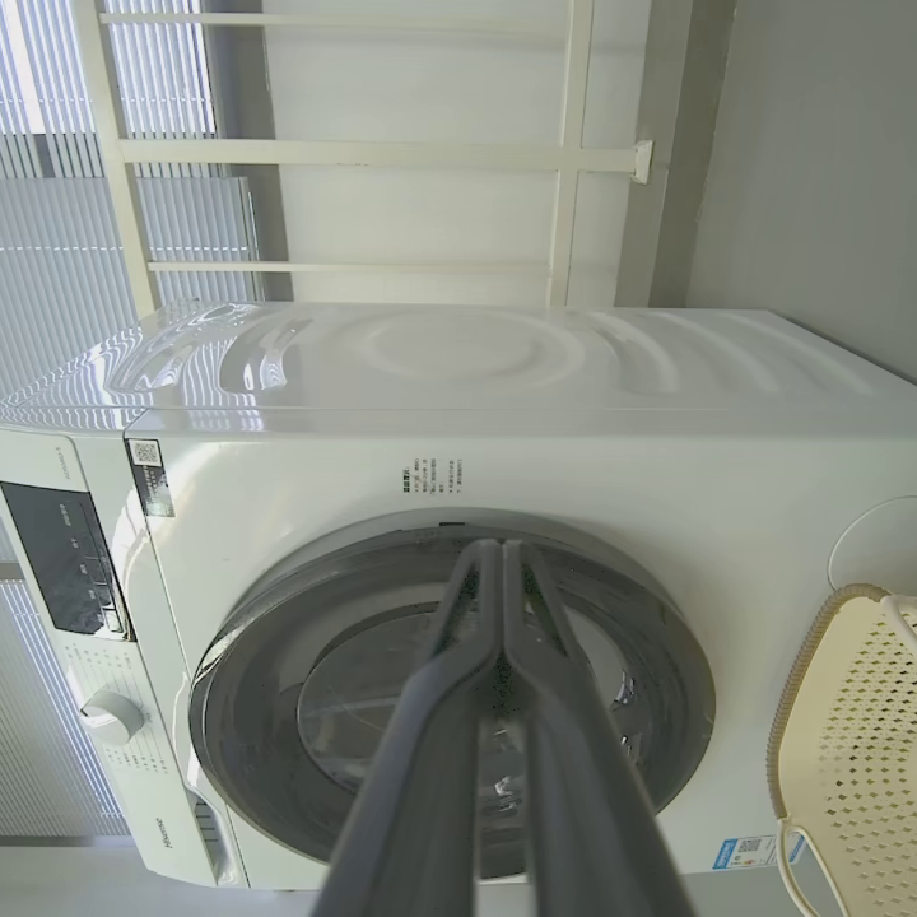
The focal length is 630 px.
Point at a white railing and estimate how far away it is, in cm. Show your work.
Position in the image: (122, 150)
Edge pixels: (102, 158), (651, 149)
Apparent size = √((651 − 102)² + (158 − 149)²) = 549 px
Physical size ≈ 89.1 cm
Depth = focal length × physical size ÷ apparent size = 630 × 89.1 ÷ 549 = 102.2 cm
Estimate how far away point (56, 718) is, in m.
1.535
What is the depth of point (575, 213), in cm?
111.9
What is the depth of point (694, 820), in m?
0.675
